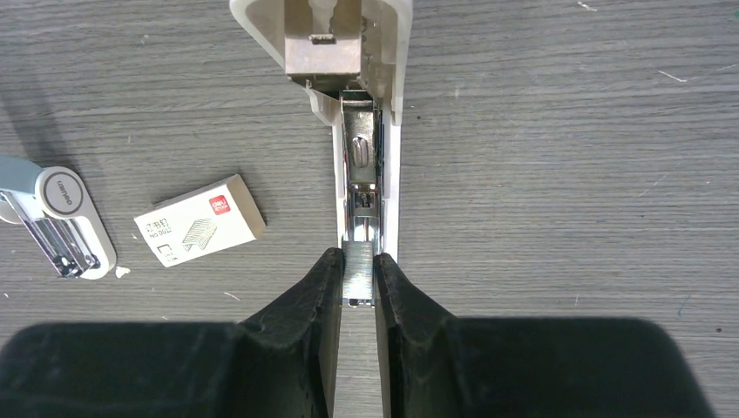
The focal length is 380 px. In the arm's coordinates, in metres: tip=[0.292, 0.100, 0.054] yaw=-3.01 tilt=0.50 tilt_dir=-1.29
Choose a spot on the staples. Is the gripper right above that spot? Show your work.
Staples: at (359, 280)
Where the gripper would land: (357, 259)
Offset right in the image ≈ 0.001 m
Offset up in the image ≈ -0.009 m
Image right, in the arm's axes = (cos(yaw), sin(yaw)) = (cos(-3.01), sin(-3.01)) = (-0.991, -0.131)
Image up, in the arm's axes = (-sin(yaw), cos(yaw)) = (0.131, -0.991)
Move = offset right × image right + offset up × image up = 0.001 × (-0.991, -0.131) + (-0.009) × (0.131, -0.991) = (-0.002, 0.009) m
Goal = tip + move = (0.292, 0.100) + (-0.002, 0.009) = (0.290, 0.109) m
Distance to move = √((-0.002)² + 0.009²) = 0.009 m
Lined up (within 0.02 m)? 0.009 < 0.02, so yes
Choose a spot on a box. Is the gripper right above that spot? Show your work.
Box: at (199, 220)
Where the gripper would land: (357, 259)
Offset right in the image ≈ -0.077 m
Offset up in the image ≈ 0.002 m
Image right, in the arm's axes = (cos(yaw), sin(yaw)) = (cos(-3.01), sin(-3.01)) = (-0.991, -0.131)
Image up, in the arm's axes = (-sin(yaw), cos(yaw)) = (0.131, -0.991)
Move = offset right × image right + offset up × image up = -0.077 × (-0.991, -0.131) + 0.002 × (0.131, -0.991) = (0.077, 0.008) m
Goal = tip + move = (0.292, 0.100) + (0.077, 0.008) = (0.369, 0.108) m
Distance to move = √(0.077² + 0.008²) = 0.077 m
Lined up (within 0.02 m)? 0.077 ≥ 0.02, so no
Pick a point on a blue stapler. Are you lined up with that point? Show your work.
Blue stapler: at (57, 222)
Where the gripper would land: (357, 259)
Offset right in the image ≈ -0.150 m
Offset up in the image ≈ 0.000 m
Image right, in the arm's axes = (cos(yaw), sin(yaw)) = (cos(-3.01), sin(-3.01)) = (-0.991, -0.131)
Image up, in the arm's axes = (-sin(yaw), cos(yaw)) = (0.131, -0.991)
Move = offset right × image right + offset up × image up = -0.150 × (-0.991, -0.131) + 0.000 × (0.131, -0.991) = (0.149, 0.020) m
Goal = tip + move = (0.292, 0.100) + (0.149, 0.020) = (0.441, 0.120) m
Distance to move = √(0.149² + 0.020²) = 0.150 m
Lined up (within 0.02 m)? 0.150 ≥ 0.02, so no
